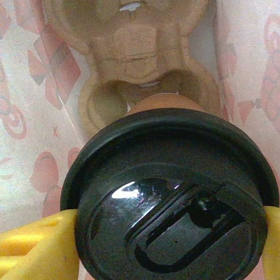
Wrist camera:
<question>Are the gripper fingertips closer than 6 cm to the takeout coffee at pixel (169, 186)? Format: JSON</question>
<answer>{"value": true}</answer>
